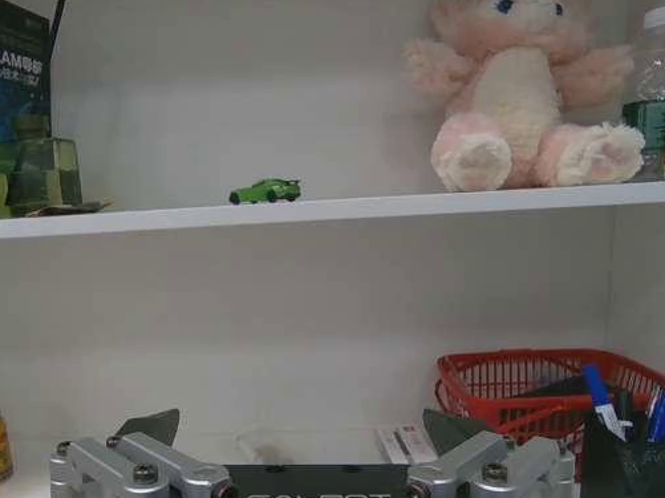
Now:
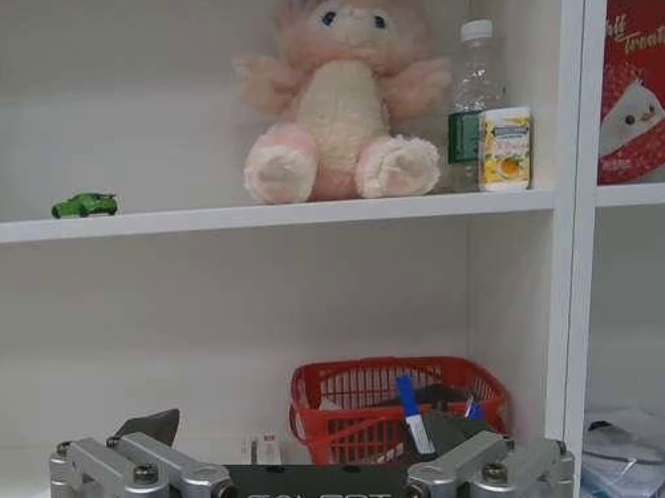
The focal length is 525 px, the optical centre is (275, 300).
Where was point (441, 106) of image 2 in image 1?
[622, 95]
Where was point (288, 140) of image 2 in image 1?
[483, 127]
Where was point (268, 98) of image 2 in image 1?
[442, 86]
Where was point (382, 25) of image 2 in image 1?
[561, 13]
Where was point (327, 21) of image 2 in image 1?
[503, 9]
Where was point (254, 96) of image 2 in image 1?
[427, 84]
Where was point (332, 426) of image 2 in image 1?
[503, 416]
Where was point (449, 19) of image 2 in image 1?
[608, 7]
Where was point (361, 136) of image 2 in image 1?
[543, 124]
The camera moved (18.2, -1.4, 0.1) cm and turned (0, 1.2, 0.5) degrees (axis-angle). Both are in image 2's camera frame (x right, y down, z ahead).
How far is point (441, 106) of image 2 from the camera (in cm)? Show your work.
In image 1: (622, 95)
Lens distortion: small
Corrected for the turn = (622, 95) rotated by (0, -1.2, -0.5) degrees = (605, 95)
Shift in x = 605 - 441 = 164 px
Pixels from centre = 605 - 275 = 330 px
Depth = (focal length × move right - pixels from centre × move ahead) / shift = (525 × 18.2 - 330 × 0.1) / 164 = (9555 - 33) / 164 = 9522 / 164 = 58.1 cm
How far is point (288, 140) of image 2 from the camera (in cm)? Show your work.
In image 1: (483, 127)
Lens distortion: small
Corrected for the turn = (483, 127) rotated by (0, -1.2, -0.5) degrees = (469, 127)
Shift in x = 469 - 288 = 181 px
Pixels from centre = 469 - 275 = 194 px
Depth = (focal length × move right - pixels from centre × move ahead) / shift = (525 × 18.2 - 194 × 0.1) / 181 = (9555 - 19.4) / 181 = 9535.6 / 181 = 52.7 cm
